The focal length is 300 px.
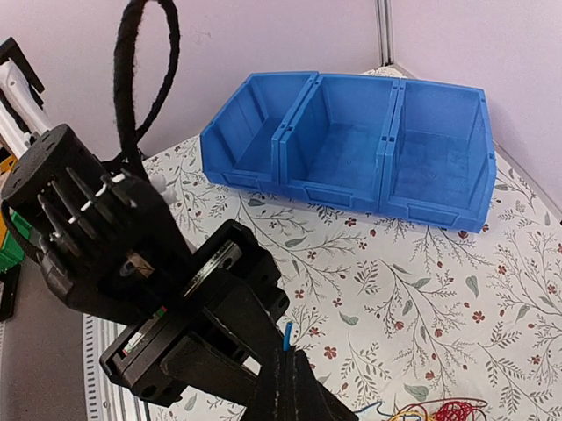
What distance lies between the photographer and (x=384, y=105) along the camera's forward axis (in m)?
0.513

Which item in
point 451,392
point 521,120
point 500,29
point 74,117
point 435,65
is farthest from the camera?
point 74,117

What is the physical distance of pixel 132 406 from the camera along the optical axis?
340mm

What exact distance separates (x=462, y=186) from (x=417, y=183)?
79 mm

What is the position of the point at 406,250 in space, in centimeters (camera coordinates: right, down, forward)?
(17.7, 6.0, 40.0)

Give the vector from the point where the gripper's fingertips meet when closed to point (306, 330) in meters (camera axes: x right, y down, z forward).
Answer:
(0.031, 0.107, 0.275)

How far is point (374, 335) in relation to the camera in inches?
13.49

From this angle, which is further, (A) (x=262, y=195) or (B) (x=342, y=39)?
(B) (x=342, y=39)

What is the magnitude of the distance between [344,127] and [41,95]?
722 mm

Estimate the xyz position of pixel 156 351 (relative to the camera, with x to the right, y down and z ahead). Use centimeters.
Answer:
(-5.2, 5.9, 10.7)

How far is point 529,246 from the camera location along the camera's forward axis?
1.123 ft

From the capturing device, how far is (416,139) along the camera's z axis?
20.36 inches

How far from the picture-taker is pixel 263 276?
166 mm

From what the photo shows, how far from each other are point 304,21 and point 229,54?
198mm

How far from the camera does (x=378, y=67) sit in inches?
30.38

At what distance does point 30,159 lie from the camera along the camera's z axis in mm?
124

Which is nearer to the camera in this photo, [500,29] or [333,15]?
[500,29]

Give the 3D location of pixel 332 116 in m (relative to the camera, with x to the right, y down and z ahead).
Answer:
(0.101, -0.185, 0.577)

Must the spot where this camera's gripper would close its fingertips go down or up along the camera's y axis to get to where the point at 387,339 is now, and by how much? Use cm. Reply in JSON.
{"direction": "down", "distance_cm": 11.2}

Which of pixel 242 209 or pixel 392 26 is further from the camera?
pixel 392 26

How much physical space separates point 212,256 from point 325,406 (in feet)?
0.310

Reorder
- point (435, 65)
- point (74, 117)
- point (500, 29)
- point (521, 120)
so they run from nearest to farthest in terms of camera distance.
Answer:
1. point (500, 29)
2. point (521, 120)
3. point (435, 65)
4. point (74, 117)

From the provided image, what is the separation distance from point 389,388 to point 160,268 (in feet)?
1.079

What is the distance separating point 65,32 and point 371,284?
774 millimetres

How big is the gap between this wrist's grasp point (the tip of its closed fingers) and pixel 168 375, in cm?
5.0

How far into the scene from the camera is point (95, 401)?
1.147ft

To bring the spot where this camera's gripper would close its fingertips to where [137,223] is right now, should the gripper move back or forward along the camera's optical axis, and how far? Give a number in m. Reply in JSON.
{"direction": "back", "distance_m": 0.025}
